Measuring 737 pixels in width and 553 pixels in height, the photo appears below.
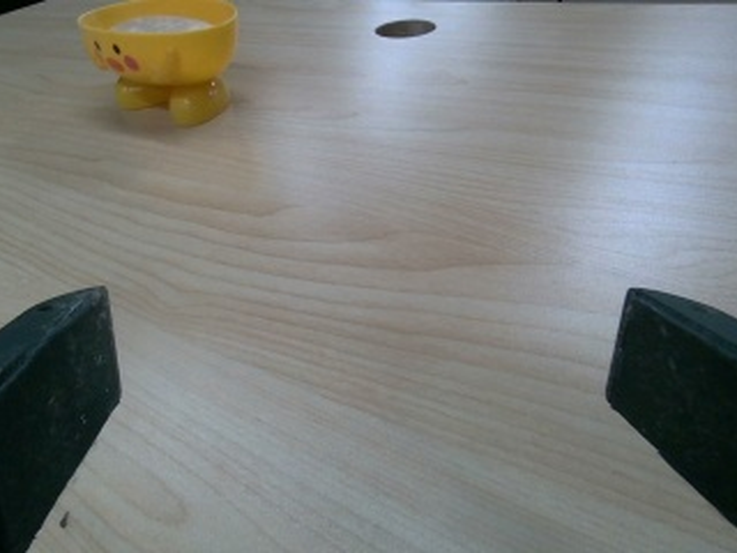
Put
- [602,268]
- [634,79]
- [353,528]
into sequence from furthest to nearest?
[634,79] → [602,268] → [353,528]

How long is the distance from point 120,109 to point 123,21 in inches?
2.23

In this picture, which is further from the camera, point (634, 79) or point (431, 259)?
point (634, 79)

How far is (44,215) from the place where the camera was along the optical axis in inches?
9.20

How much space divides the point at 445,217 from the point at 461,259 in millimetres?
27

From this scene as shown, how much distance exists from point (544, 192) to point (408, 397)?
121 mm

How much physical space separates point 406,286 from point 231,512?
3.75 inches

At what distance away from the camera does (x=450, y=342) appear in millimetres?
164

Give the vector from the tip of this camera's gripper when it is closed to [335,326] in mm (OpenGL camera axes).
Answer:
(-10, -8, -58)

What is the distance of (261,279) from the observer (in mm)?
189

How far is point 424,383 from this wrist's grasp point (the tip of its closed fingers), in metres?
0.050

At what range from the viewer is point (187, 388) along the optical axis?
153mm

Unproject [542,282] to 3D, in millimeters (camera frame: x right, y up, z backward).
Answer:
(61, -2, -183)

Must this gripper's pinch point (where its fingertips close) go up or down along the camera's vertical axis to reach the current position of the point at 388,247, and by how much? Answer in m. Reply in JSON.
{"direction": "up", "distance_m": 0.020}

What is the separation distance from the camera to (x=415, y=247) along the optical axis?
0.656 feet

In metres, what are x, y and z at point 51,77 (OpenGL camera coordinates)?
(-0.274, 0.173, -0.406)

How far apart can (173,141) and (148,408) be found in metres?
0.189

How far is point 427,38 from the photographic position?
38.7cm

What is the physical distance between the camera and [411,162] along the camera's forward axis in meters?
0.247

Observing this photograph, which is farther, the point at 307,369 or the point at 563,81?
the point at 563,81

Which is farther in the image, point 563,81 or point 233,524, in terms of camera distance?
point 563,81

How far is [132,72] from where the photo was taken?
0.282m

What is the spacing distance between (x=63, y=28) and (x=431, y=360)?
0.635 m

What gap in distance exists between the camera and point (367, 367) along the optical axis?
6.21 inches

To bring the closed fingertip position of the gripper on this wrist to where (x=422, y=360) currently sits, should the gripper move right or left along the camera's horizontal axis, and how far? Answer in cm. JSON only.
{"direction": "right", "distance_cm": 1.9}

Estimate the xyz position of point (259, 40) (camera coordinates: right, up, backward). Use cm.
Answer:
(-9.4, 20.3, -42.2)

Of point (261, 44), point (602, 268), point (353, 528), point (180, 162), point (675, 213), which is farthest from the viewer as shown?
point (261, 44)
